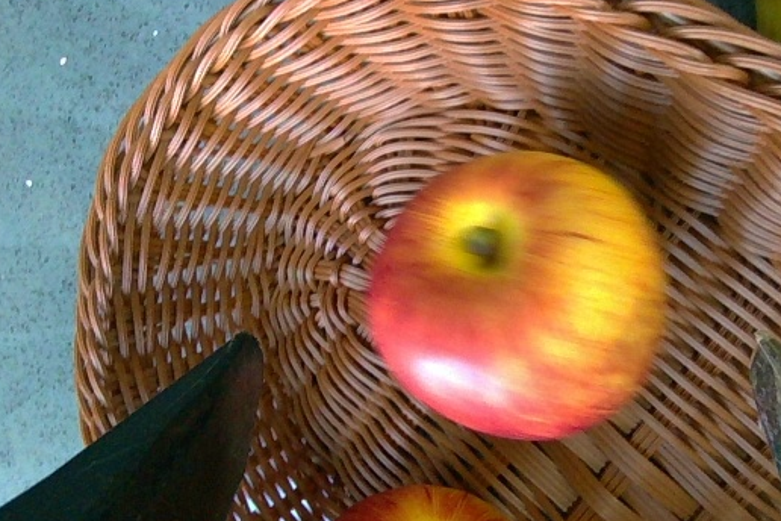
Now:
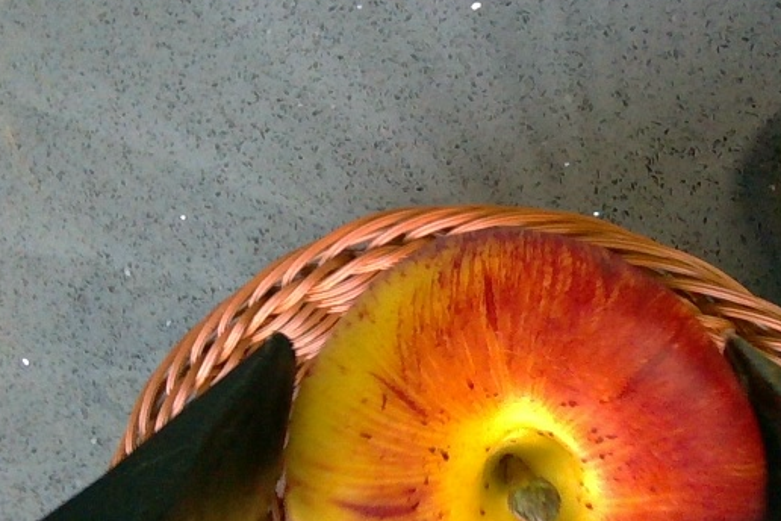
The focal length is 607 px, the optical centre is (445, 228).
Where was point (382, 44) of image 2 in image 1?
out of view
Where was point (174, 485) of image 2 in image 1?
on the gripper
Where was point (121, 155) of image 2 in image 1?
out of view
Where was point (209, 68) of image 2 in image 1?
out of view
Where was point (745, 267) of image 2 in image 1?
hidden
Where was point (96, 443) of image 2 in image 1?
hidden
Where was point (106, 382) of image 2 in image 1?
hidden
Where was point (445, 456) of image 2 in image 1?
moved
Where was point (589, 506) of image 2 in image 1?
moved
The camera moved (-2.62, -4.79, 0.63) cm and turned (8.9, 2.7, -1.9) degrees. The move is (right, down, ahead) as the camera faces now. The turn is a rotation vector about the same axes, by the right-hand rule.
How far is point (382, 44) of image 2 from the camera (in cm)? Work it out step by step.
Match in image 1: out of view, so can't triangulate
Depth by eye ≈ 27.3 cm
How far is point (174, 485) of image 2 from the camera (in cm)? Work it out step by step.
Match in image 1: it moves with the camera, so can't triangulate
Depth by eye ≈ 6.8 cm
